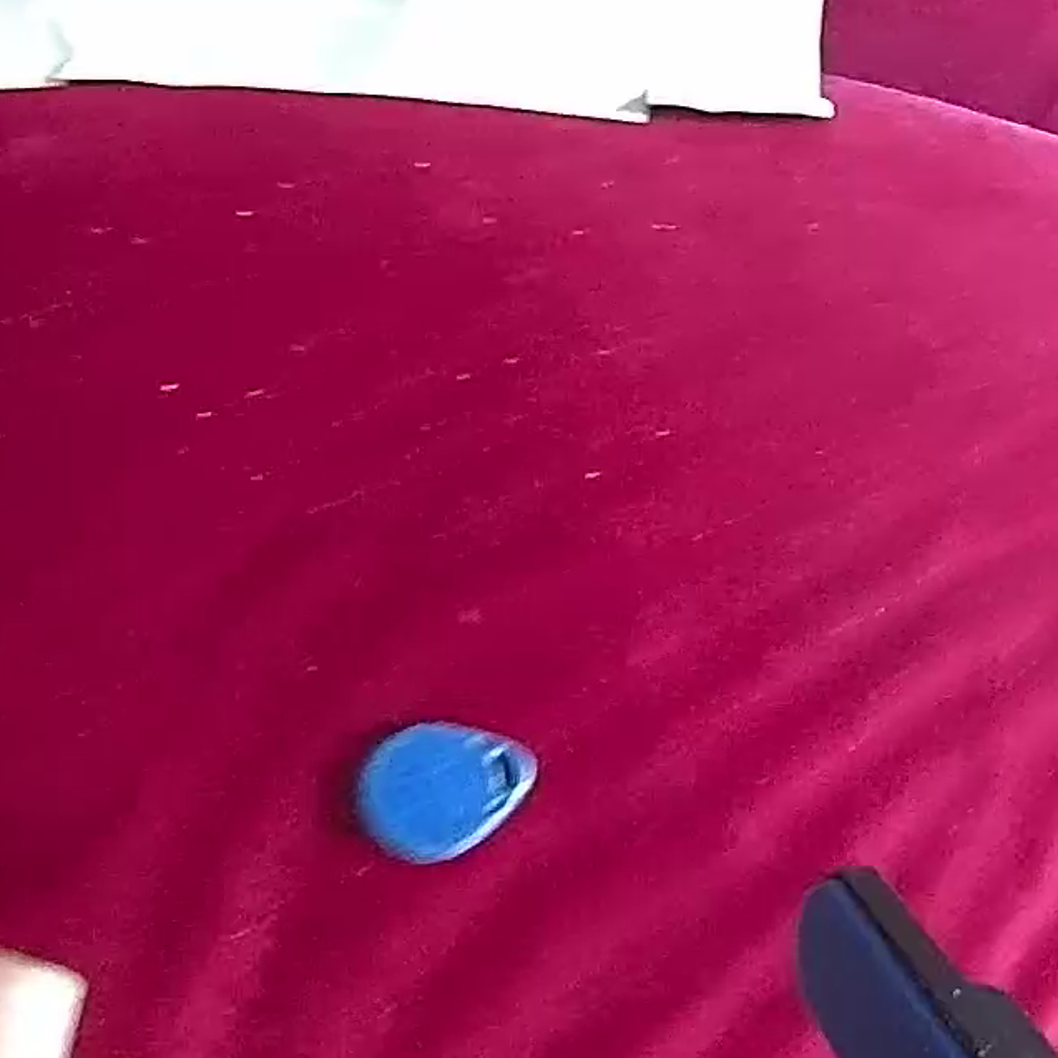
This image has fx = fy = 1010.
Before I pick it up, is the blue tag wider than 2 centimetres?
yes
Which has more distance from the camera: the blue tag or the sofa cushion?
the sofa cushion
I'm wondering how far the blue tag at (444, 791) is from the sofa cushion at (736, 426). Round it. Write numbers in words.
twelve centimetres
